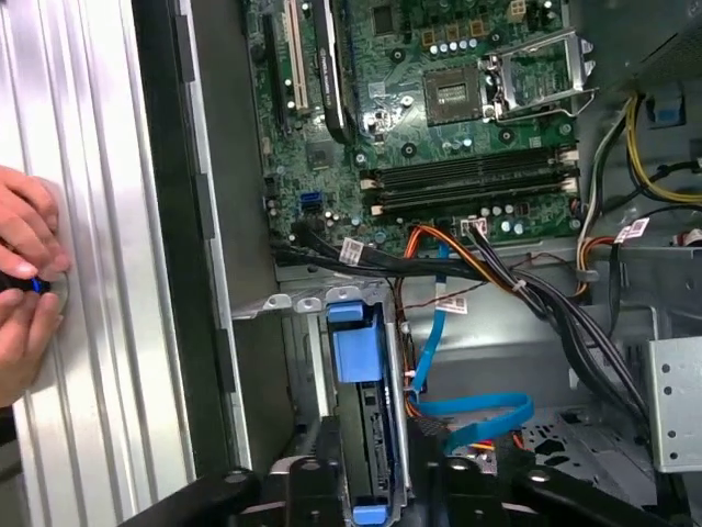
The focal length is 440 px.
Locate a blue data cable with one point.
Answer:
(498,425)

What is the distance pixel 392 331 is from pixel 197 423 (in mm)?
107

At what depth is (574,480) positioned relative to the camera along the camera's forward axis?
10.4cm

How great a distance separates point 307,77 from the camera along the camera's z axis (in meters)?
0.349

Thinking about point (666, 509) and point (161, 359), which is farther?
point (161, 359)

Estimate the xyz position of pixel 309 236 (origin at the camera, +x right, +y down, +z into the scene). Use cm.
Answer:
(-2.7, -2.2, 30.5)

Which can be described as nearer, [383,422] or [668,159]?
[383,422]

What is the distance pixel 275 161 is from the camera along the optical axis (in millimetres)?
362

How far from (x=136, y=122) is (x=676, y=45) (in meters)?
0.407

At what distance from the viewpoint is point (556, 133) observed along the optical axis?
33.1 centimetres

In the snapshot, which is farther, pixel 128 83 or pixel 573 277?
pixel 128 83

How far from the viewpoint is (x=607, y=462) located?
27.6 centimetres

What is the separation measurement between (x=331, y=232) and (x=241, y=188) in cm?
8.5

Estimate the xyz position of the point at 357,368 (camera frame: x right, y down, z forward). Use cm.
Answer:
(0.4, 5.0, 21.8)

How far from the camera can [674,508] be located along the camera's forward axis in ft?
0.706

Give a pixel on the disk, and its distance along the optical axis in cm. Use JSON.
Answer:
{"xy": [369, 434], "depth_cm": 22.4}

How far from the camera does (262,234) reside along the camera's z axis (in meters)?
0.343

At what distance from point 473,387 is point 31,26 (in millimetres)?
523

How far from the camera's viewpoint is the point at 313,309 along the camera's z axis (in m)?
0.218
